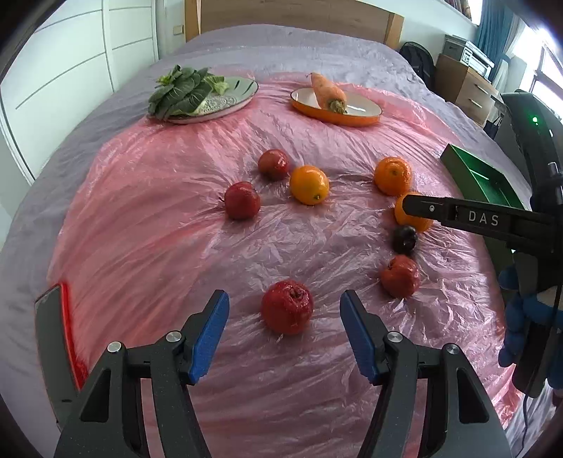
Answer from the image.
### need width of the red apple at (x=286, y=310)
~0.031 meters.

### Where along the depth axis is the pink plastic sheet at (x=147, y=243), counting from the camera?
~0.152 meters.

